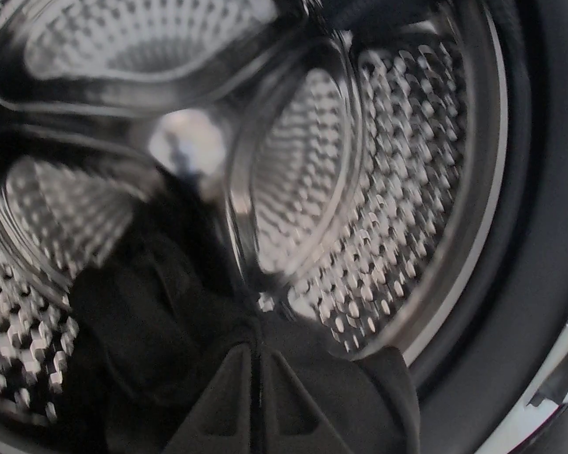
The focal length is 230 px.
the depth at pixel (398, 116)?
A: 257 mm
B: 142 mm
C: 78 mm
A
Depth of pixel (155, 79) from the viewer?
A: 165 mm
B: 34 mm
C: 75 mm
D: 362 mm
A
Under 100 mm from the camera, pixel (98, 124)?
A: No
B: Yes
A
